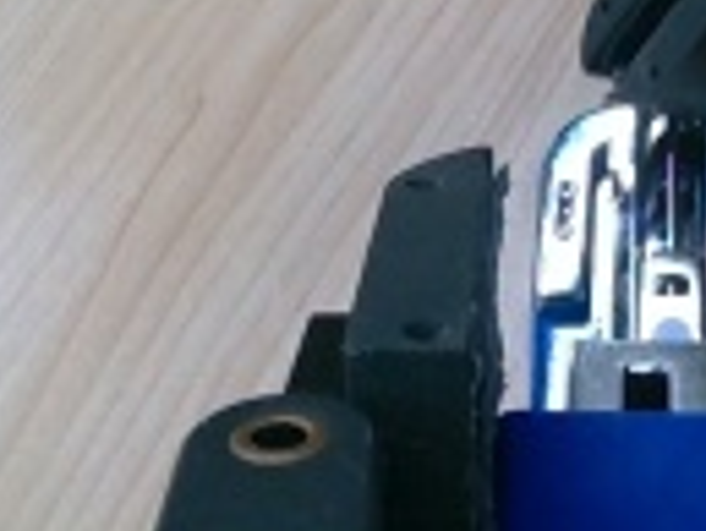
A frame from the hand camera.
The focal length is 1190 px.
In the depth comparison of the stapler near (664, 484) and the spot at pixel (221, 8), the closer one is the stapler near (664, 484).
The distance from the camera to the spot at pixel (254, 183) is 28.5cm.
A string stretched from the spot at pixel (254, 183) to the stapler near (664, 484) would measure 21.2cm.
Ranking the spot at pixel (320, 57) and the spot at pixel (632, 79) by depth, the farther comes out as the spot at pixel (320, 57).
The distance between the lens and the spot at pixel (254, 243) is 27.6cm.
